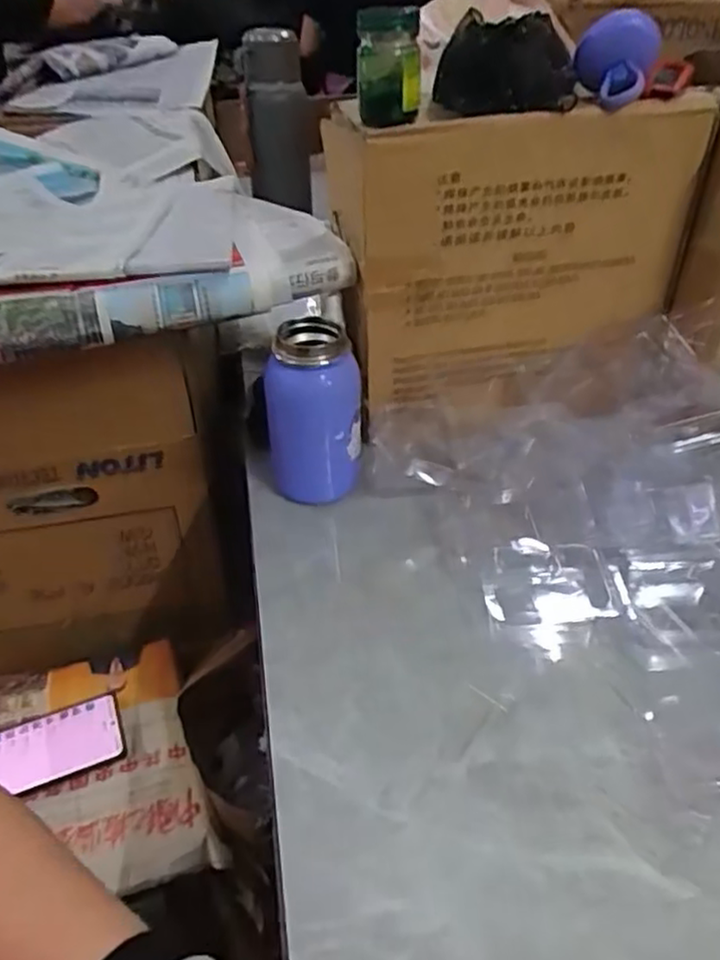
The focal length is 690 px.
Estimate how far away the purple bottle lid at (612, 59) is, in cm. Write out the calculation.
Endpoints: (615, 9), (615, 109)
Physical size ≈ 7.3 cm
Size in the image = 109 - 9 = 100 px
Distance = focal length * physical size / size in the image = 690 * 7.3 / 100 = 50.4 cm
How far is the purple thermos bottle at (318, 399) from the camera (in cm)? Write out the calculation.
Endpoints: (308, 316), (323, 505)
Physical size ≈ 15.4 cm
Size in the image = sqrt((323 - 308)^2 + (505 - 316)^2) = 190 px
Distance = focal length * physical size / size in the image = 690 * 15.4 / 190 = 55.9 cm
